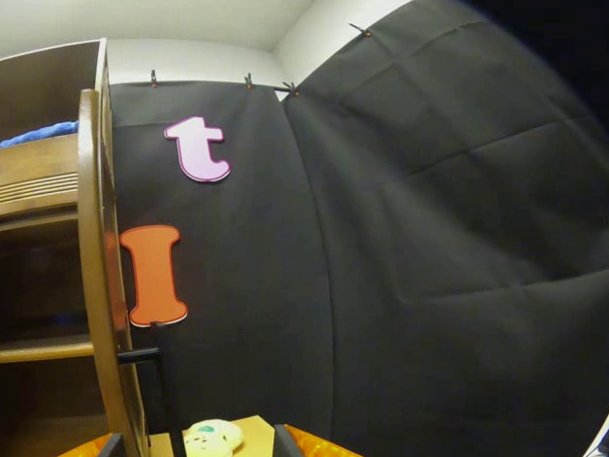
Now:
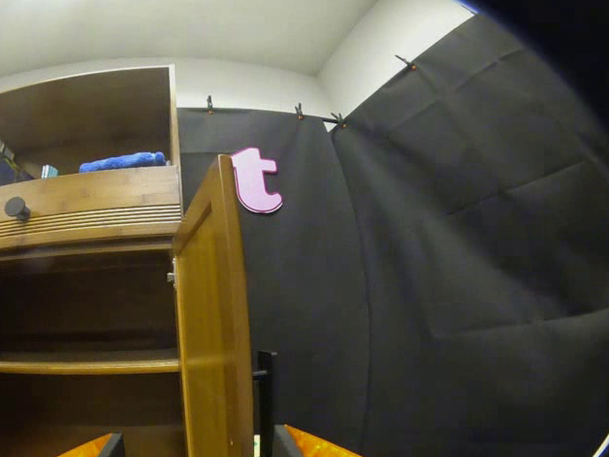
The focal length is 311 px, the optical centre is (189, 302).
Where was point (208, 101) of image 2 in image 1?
[152, 75]
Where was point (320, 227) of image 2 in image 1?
[271, 195]
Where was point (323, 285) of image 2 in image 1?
[277, 255]
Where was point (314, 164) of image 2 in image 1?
[265, 132]
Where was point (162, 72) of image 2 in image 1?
[92, 46]
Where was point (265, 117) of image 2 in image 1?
[211, 88]
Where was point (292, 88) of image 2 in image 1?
[246, 63]
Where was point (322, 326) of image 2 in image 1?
[279, 299]
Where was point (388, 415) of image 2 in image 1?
[359, 390]
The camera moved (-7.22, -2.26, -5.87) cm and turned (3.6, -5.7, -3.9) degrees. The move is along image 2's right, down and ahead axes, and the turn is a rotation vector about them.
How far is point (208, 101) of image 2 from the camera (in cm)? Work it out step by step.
Same point in image 1: (152, 75)
Lens distortion: too large to triangulate
Estimated depth ~ 118.8 cm
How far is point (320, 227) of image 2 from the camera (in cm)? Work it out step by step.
Same point in image 1: (271, 195)
Lens distortion: too large to triangulate
Estimated depth ~ 104.4 cm
